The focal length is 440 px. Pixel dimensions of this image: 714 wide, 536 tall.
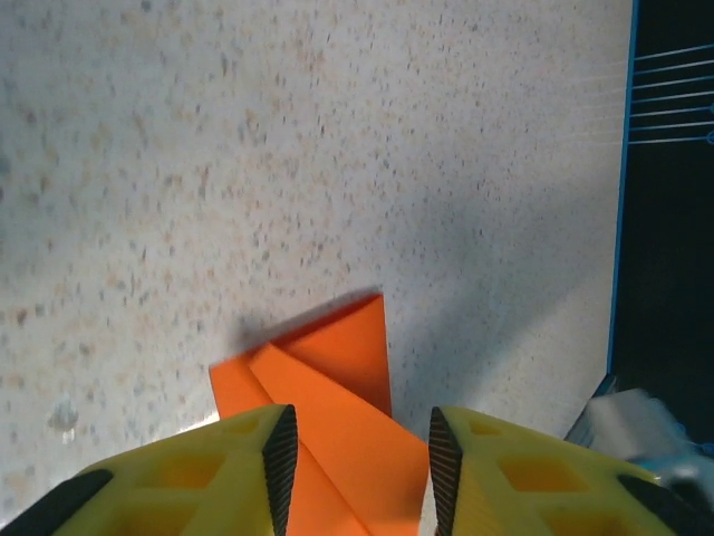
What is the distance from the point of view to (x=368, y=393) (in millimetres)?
223

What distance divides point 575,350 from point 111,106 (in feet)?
1.722

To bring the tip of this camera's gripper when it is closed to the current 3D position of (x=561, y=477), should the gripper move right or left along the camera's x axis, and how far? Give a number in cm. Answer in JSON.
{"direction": "right", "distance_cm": 3.0}

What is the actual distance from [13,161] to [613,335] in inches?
29.90

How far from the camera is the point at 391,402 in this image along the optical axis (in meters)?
0.243

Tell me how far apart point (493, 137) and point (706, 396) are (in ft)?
1.973

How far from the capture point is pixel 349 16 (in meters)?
0.189

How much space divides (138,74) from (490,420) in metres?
0.135

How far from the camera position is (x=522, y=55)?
12.52 inches

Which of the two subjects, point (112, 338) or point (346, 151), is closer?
point (112, 338)

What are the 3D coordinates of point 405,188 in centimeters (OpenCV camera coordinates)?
(2.6, -4.2, 23.3)

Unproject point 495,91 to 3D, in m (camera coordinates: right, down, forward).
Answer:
(0.095, -0.120, 0.294)

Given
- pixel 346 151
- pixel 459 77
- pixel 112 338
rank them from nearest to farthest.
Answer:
1. pixel 112 338
2. pixel 346 151
3. pixel 459 77

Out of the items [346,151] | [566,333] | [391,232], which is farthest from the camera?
[566,333]

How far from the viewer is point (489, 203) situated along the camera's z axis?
1.002ft

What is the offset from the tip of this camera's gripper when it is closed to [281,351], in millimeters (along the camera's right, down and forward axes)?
(-32, -1, 82)

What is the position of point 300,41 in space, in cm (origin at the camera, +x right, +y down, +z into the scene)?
(-2.2, -9.0, 17.2)

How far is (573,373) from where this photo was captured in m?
0.516

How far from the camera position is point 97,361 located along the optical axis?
13.1cm

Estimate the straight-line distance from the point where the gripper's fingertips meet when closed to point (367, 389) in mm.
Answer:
132

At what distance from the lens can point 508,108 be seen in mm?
311

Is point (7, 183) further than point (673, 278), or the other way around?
point (673, 278)

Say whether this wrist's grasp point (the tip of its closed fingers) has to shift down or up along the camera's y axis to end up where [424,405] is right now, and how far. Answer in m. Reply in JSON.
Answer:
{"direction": "down", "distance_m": 0.053}

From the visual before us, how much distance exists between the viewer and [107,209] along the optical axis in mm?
128

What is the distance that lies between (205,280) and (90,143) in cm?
5.6

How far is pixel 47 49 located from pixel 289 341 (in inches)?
4.86
